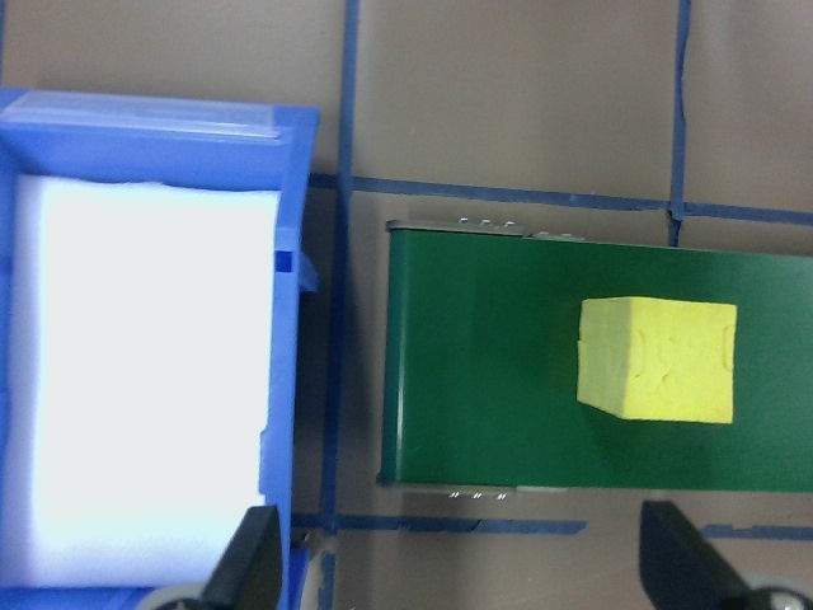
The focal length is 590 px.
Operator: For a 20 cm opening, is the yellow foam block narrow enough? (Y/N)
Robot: Y
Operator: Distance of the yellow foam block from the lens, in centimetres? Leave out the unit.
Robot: 29.7
